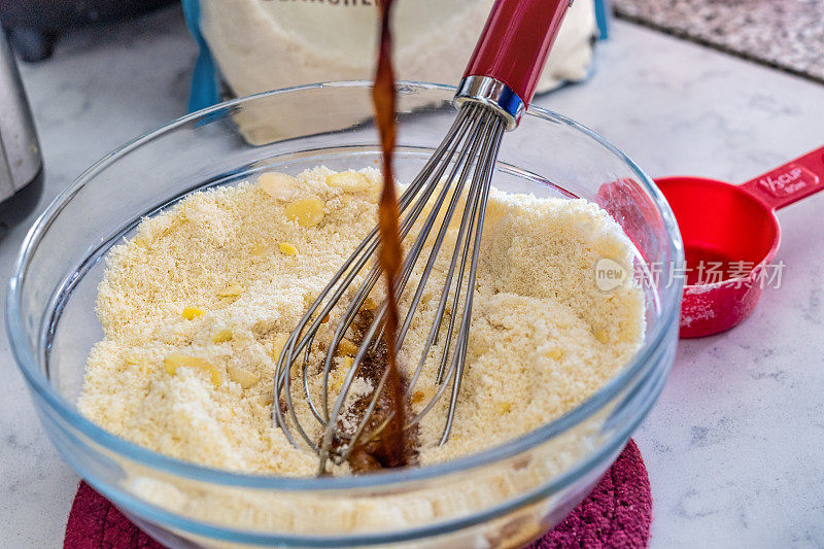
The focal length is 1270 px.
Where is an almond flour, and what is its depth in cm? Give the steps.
Pixel: (280, 262)
Endpoints: (107, 332), (643, 303)
Apparent span = √((643 - 107)² + (332 - 303)²) = 537 px
Actual span ≈ 20.5 cm
Distance from the camera = focal length · actual span / apparent span = 1270 · 20.5 / 537 = 48.5 cm
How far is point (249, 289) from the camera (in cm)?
51.4
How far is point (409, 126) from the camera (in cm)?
55.7
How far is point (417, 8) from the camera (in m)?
0.620
